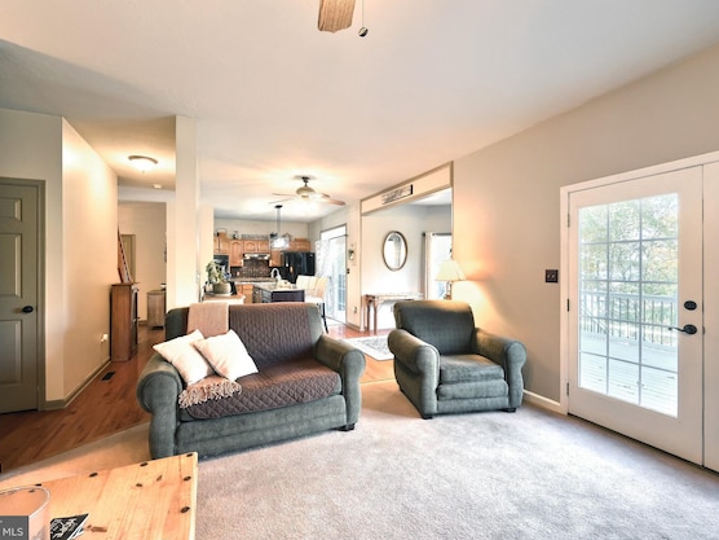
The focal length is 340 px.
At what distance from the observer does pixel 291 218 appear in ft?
29.8

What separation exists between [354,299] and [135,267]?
15.3 ft

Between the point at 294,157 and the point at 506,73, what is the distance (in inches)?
99.4

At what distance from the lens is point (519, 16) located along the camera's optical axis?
71.6 inches

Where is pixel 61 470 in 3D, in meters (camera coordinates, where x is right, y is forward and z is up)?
(-1.91, 2.13, -1.28)

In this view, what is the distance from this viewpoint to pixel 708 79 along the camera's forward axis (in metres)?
2.16

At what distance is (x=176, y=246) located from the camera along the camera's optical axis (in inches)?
120

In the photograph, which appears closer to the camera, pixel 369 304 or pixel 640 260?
pixel 640 260

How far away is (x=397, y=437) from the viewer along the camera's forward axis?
8.45ft

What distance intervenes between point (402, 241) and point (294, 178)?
279 centimetres

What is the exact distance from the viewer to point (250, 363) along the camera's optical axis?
102 inches

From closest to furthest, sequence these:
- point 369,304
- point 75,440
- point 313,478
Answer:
point 313,478, point 75,440, point 369,304

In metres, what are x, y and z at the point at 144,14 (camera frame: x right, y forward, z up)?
(-1.14, 1.76, 1.35)

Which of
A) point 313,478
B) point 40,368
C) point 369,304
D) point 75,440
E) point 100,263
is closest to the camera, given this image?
point 313,478

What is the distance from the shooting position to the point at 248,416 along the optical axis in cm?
231

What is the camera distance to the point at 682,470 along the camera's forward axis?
2171 mm

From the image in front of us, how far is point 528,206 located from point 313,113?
2.22m

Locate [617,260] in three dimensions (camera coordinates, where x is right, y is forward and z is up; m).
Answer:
(2.01, 2.67, 0.07)

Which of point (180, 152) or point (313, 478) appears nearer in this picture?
point (313, 478)

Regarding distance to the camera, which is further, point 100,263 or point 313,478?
point 100,263

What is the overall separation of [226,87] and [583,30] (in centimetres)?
233

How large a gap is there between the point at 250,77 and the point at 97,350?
12.3ft

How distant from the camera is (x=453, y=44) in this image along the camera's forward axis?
6.68ft
